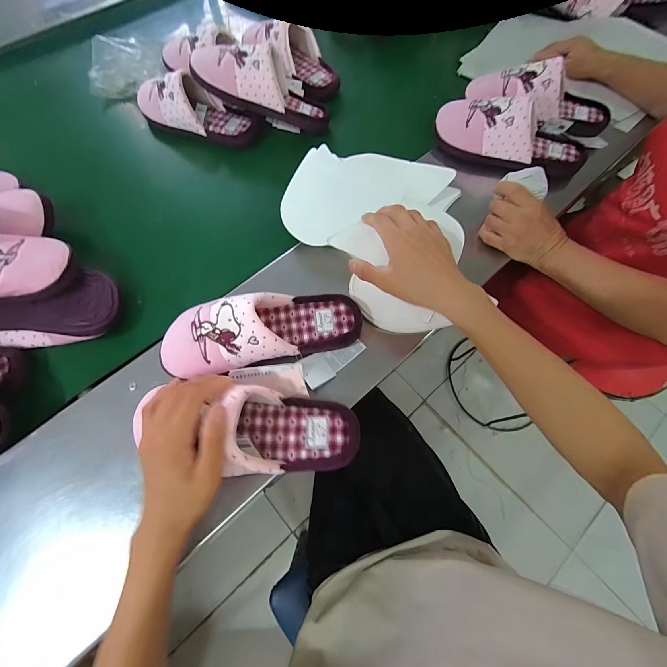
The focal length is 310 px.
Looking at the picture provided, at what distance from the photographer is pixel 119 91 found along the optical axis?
2.051 ft

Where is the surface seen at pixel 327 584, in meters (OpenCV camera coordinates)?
(-0.008, 0.342, 0.419)

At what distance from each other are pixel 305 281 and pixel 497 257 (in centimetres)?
29.8

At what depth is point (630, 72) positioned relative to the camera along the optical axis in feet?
1.784

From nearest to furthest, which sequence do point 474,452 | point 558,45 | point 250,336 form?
1. point 250,336
2. point 558,45
3. point 474,452

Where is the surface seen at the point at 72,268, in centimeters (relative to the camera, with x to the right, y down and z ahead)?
(-35.5, -8.8, 41.9)

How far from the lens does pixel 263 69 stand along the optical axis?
0.509 meters

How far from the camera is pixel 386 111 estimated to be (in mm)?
599

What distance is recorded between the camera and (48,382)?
0.414m

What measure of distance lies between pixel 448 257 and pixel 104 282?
46.1 cm

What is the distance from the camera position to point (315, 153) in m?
0.505

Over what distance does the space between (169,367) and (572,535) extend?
1145 millimetres

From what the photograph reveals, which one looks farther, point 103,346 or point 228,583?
point 228,583

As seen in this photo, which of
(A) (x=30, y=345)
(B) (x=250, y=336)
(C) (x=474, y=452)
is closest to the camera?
(B) (x=250, y=336)

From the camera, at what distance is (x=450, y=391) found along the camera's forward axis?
1.095 m

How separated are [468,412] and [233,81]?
1.092m

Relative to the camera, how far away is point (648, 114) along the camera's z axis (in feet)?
1.838

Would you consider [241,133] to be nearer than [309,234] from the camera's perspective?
No

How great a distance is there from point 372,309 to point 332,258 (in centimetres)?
11.6

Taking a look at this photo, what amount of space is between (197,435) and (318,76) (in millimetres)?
706

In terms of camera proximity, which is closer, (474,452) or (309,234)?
(309,234)

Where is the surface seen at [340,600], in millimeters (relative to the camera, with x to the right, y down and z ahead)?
(9, 348, 400)

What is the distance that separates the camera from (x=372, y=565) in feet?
1.359
